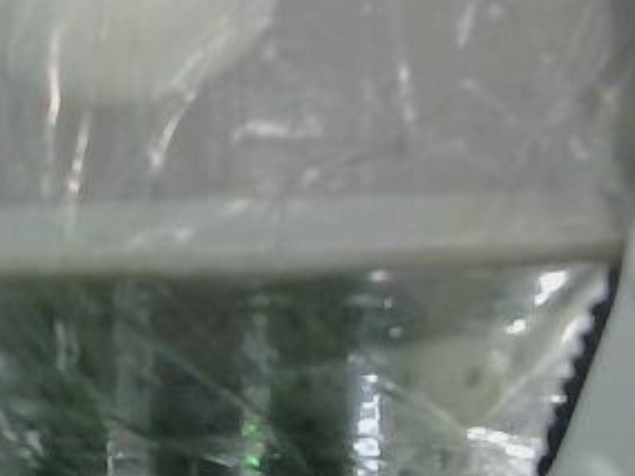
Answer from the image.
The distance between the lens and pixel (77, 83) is 150 millimeters.
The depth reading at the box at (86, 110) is 149 millimeters.
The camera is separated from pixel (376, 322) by 168 millimeters.
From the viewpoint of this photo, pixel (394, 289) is 152 millimeters away.
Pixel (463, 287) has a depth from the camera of 153 millimeters.
